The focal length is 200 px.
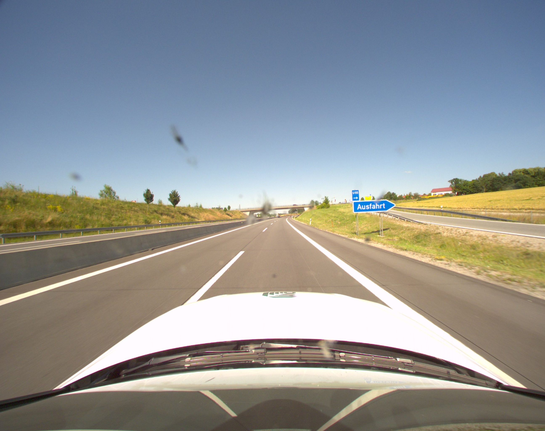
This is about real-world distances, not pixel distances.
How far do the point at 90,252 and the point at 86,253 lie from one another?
4.7 inches

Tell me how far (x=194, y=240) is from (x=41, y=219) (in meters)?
21.9

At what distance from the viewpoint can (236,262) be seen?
6758mm

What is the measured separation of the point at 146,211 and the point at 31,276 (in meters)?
44.3

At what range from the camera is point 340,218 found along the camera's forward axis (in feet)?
125

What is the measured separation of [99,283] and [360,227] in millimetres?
24098

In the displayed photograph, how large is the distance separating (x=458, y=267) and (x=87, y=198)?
45759mm

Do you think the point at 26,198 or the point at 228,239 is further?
the point at 26,198

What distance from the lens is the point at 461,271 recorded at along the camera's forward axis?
5379 millimetres

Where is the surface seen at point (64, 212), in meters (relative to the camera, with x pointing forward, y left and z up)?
(25.83, 26.78, 0.20)

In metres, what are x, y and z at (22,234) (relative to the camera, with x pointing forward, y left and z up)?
(16.39, 20.41, -1.57)

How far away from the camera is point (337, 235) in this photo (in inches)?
589

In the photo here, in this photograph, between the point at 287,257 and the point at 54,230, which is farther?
the point at 54,230

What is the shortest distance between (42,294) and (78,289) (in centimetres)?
62

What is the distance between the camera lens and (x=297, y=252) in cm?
829

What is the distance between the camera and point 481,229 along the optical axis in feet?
38.9

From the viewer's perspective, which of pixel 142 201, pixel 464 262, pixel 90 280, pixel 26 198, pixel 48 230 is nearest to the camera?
pixel 90 280

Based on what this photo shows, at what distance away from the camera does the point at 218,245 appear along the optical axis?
1067cm

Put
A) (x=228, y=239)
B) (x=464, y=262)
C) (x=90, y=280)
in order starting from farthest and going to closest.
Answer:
(x=228, y=239) → (x=464, y=262) → (x=90, y=280)

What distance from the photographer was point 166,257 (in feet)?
25.8

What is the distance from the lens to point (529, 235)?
9.12 meters

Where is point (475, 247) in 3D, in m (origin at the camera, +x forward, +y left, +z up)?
(8.94, -8.72, -1.43)

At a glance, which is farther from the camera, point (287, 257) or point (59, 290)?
point (287, 257)
